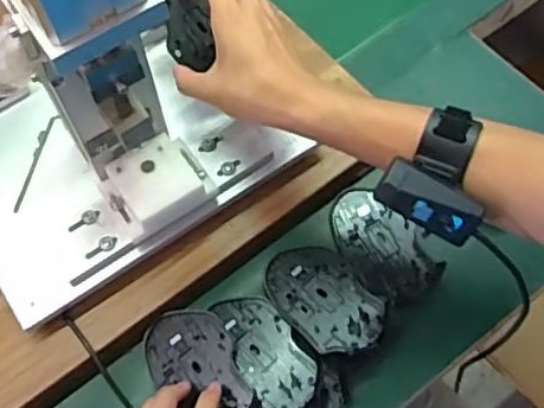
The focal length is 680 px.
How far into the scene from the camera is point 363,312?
560mm

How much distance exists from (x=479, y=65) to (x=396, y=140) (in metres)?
0.275

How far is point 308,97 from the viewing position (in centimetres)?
49.1

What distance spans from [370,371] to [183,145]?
24.7 cm

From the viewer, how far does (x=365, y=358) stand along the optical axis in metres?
0.560

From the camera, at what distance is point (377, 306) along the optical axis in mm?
561

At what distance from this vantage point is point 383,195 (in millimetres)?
454

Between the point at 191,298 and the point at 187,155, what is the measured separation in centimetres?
12.2

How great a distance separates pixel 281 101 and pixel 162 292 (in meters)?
0.197

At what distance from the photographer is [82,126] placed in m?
0.504

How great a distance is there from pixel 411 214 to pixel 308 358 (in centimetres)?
16.9

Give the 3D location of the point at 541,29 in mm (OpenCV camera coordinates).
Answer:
(606, -396, 1554)

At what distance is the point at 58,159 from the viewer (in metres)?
0.601

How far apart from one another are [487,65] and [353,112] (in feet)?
0.919

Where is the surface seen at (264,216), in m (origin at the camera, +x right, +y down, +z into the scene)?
(-0.007, 0.011, 0.608)

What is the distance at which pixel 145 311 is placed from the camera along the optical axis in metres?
0.566

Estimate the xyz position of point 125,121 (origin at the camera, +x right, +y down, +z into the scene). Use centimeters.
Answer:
(-10.7, -6.0, 48.4)

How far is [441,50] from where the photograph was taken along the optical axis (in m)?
0.704
